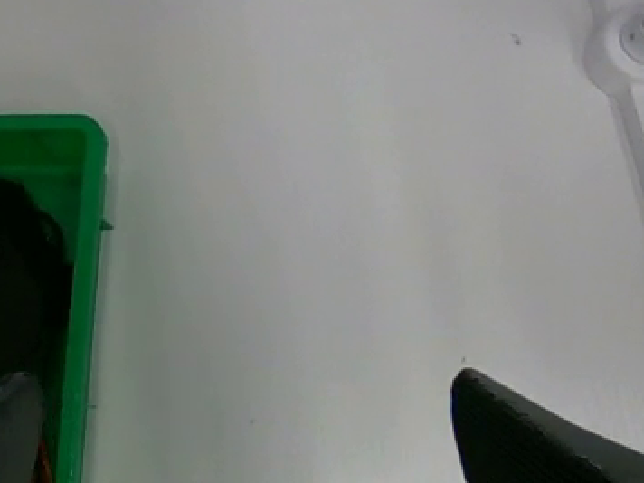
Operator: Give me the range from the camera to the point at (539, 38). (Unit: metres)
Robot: 0.532 m
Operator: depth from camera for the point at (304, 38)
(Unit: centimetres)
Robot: 53.0 cm
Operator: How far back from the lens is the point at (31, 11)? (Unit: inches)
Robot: 21.0 in
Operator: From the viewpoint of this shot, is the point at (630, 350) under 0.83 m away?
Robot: yes
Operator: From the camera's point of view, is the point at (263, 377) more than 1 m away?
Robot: no
